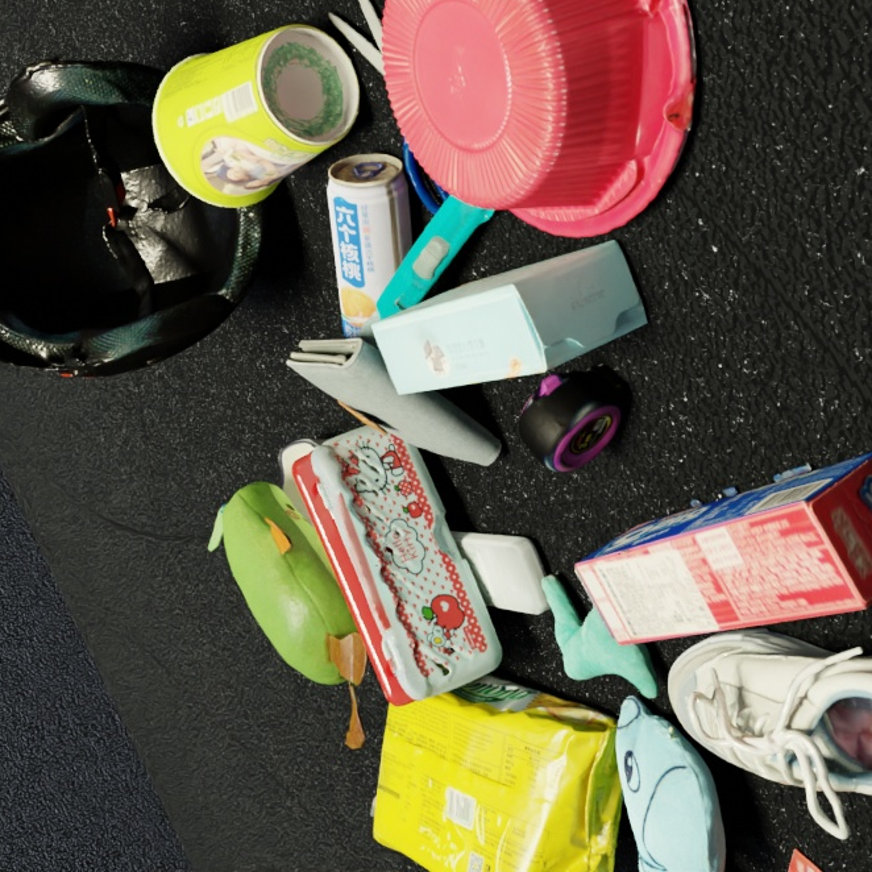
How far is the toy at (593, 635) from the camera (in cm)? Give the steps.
Opposite edges: (545, 599), (658, 689)
True span ≈ 9.5 cm
Span in the image = √((658 − 545)² + (689 − 599)²) = 144 px
Focal length ≈ 1210 px
Distance from the camera = focal length × true span / span in the image = 1210 × 9.5 / 144 = 79.8 cm
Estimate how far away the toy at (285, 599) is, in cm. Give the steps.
Opposite edges: (214, 518), (364, 742)
True span ≈ 22.6 cm
Span in the image = √((364 − 214)² + (742 − 518)²) = 270 px
Distance from the camera = focal length × true span / span in the image = 1210 × 22.6 / 270 = 101.3 cm
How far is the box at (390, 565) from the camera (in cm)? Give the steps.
Opposite edges: (335, 436), (457, 687)
True span ≈ 20.7 cm
Span in the image = √((457 − 335)² + (687 − 436)²) = 279 px
Distance from the camera = focal length × true span / span in the image = 1210 × 20.7 / 279 = 89.8 cm
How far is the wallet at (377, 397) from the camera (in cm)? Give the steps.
Opposite edges: (305, 339), (490, 465)
True span ≈ 15.4 cm
Span in the image = √((490 − 305)² + (465 − 339)²) = 224 px
Distance from the camera = focal length × true span / span in the image = 1210 × 15.4 / 224 = 83.2 cm
